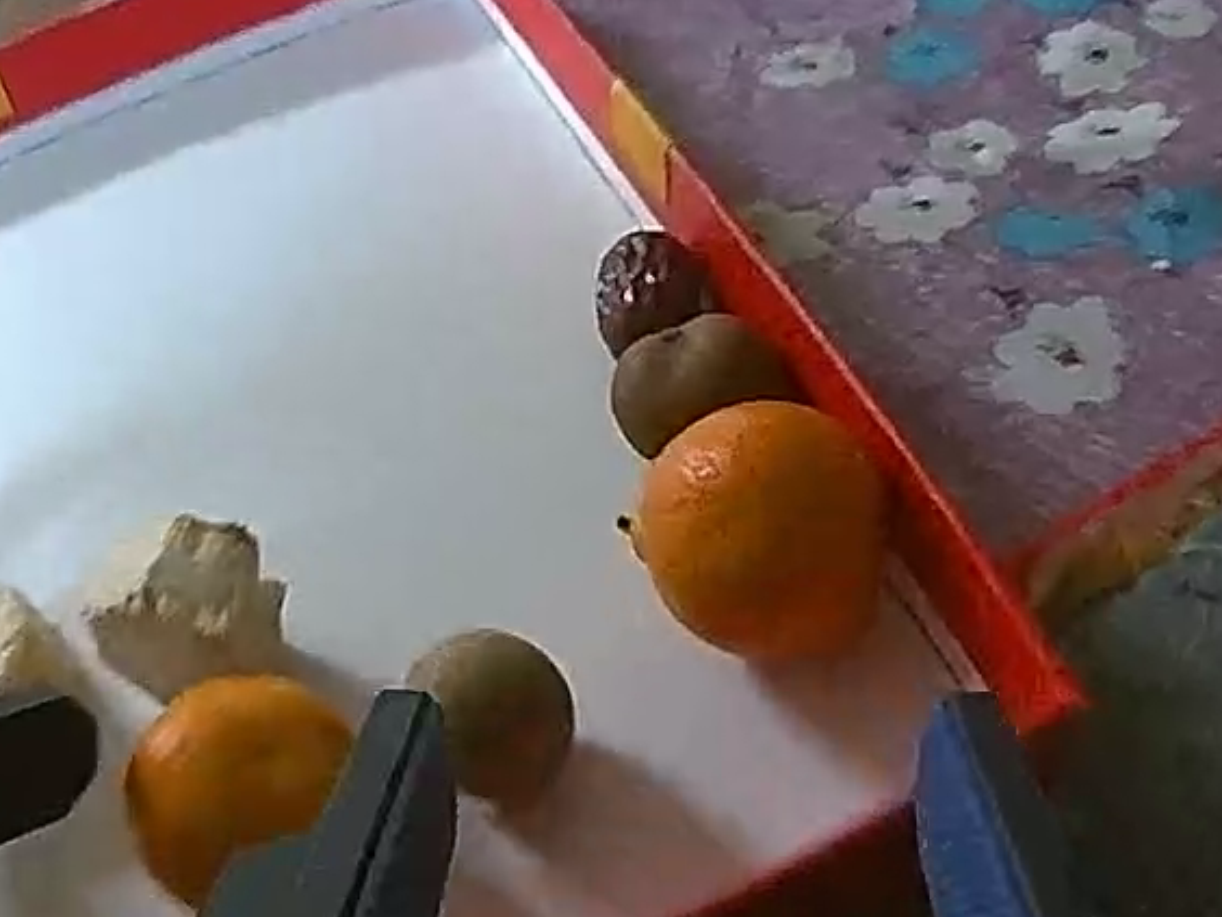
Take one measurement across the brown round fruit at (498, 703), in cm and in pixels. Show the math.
True span ≈ 2.4 cm
Endpoints: (463, 633), (543, 792)
Apparent span = sqrt((543 - 463)^2 + (792 - 633)^2) = 178 px
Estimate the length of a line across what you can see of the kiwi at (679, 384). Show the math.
True span ≈ 2.6 cm
Endpoints: (613, 411), (772, 347)
Apparent span = sqrt((772 - 613)^2 + (411 - 347)^2) = 171 px
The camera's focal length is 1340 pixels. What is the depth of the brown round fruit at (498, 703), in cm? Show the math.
Distance = focal length * true span / apparent span = 1340 * 2.4 / 178 = 18.1 cm
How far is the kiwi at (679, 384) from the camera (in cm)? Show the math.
Distance = focal length * true span / apparent span = 1340 * 2.6 / 171 = 20.4 cm
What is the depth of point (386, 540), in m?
0.210
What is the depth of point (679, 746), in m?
0.179
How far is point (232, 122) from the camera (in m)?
0.295
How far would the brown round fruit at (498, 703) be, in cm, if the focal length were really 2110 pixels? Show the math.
Distance = focal length * true span / apparent span = 2110 * 2.4 / 178 = 28.4 cm
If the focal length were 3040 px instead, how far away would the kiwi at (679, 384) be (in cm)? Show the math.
Distance = focal length * true span / apparent span = 3040 * 2.6 / 171 = 46.2 cm
